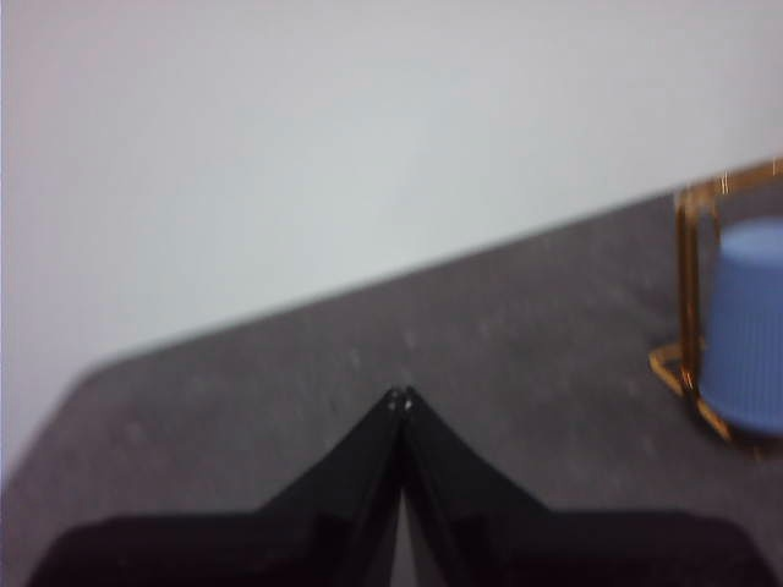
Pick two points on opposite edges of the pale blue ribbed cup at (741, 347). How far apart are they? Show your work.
Real size ≈ 12.5 cm
Opposite edges: (741, 223), (741, 427)
Size in the image = 427 − 223 = 204 px
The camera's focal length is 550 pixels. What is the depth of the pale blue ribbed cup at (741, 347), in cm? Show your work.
Depth = focal length × real size / size in the image = 550 × 12.5 / 204 = 33.7 cm
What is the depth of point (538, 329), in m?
0.571
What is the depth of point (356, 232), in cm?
76.1
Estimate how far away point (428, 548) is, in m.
0.091
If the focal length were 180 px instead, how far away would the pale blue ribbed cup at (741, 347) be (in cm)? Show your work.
Depth = focal length × real size / size in the image = 180 × 12.5 / 204 = 11.0 cm
